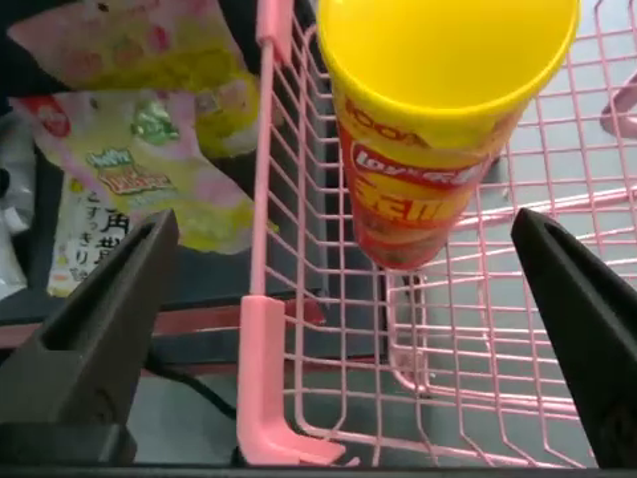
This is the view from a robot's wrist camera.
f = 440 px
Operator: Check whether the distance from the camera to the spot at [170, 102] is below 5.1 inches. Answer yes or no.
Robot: no
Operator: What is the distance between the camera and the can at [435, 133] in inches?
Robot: 4.7 inches
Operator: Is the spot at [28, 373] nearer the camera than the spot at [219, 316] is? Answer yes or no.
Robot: yes
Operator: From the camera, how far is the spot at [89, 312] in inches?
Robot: 3.4 inches
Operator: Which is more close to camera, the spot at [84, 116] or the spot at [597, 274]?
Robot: the spot at [597, 274]
